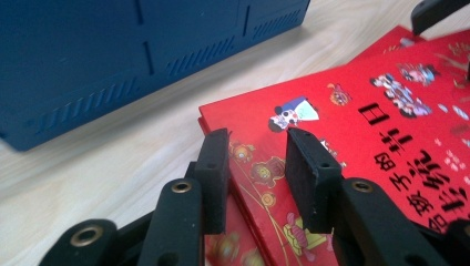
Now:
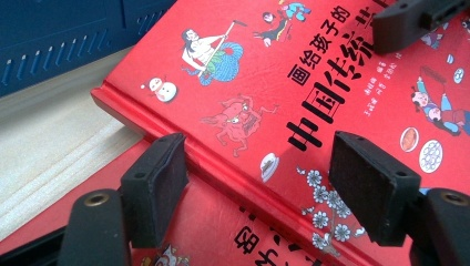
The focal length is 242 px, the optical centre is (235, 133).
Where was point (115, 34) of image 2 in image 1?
[236, 41]
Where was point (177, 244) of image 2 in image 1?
hidden
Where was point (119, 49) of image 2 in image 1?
[235, 53]
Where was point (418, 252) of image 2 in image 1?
on the gripper
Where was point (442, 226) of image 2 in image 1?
on the gripper
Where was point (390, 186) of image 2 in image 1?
on the gripper
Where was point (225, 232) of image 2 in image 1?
hidden
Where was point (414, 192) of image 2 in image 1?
on the gripper
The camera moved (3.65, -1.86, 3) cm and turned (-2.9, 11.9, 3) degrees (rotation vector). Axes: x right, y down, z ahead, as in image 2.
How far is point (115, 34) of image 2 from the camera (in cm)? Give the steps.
Same point in image 1: (236, 41)
Lens distortion: small
With the camera's turn undone = (236, 41) rotated by (2.9, -11.9, -3) degrees = (179, 26)
Disparity in x = 179 - 115 = 64 px
Pixels from centre = 179 - 235 = -56 px
Depth = (focal length × move right - pixels from centre × move ahead) / disparity = (242 × 3.65 - (-56) × 3) / 64 = (883.3 - (-168)) / 64 = 1051.3 / 64 = 16.4 cm
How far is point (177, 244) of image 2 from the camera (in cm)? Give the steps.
Same point in image 1: hidden, so can't triangulate
Depth by eye ≈ 8.6 cm
